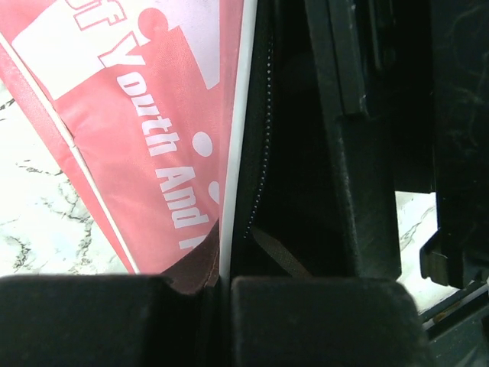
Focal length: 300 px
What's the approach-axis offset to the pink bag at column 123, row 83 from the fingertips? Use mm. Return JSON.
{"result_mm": 58}
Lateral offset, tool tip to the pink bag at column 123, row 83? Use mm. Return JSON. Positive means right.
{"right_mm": -57}
